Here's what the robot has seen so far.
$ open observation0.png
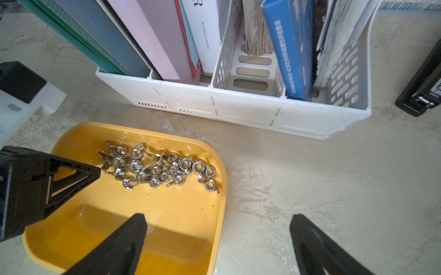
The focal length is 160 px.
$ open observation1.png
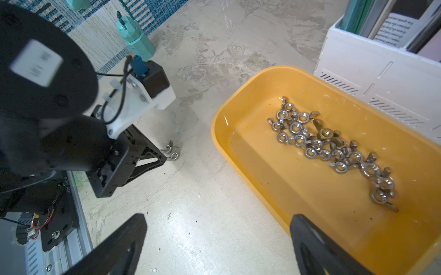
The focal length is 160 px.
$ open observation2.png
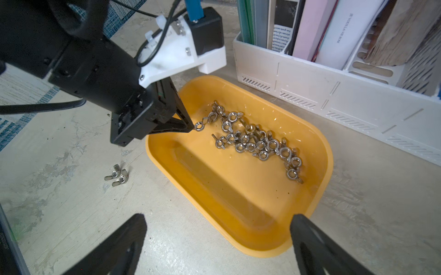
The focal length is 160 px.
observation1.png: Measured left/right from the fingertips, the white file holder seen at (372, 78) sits 212 millimeters to the right.
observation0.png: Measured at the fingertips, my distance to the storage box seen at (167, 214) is 173 millimeters.
